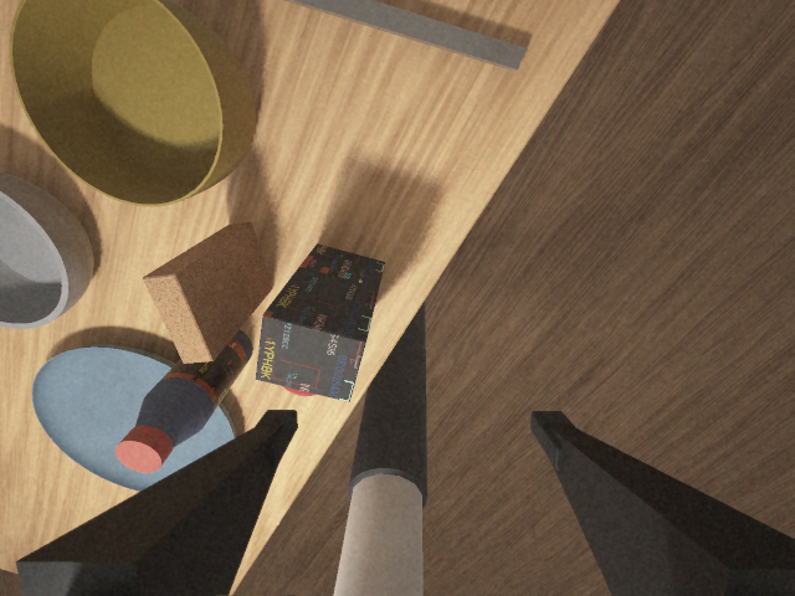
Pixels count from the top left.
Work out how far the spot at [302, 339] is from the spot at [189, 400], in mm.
~127 mm
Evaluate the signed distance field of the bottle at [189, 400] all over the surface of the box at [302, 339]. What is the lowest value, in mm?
~79 mm
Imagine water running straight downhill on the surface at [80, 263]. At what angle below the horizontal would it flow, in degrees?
~82°
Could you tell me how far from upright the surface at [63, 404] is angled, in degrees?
~64°
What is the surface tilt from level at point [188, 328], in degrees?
~0°
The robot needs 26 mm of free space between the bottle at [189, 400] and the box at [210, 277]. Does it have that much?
Yes
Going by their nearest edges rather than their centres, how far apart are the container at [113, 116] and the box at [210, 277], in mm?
~30 mm
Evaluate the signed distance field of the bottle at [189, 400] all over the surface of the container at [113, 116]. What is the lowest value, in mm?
~124 mm
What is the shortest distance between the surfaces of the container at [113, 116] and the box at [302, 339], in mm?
~76 mm
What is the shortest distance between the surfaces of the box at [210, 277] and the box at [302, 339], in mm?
~31 mm
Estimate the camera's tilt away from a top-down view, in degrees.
~27°
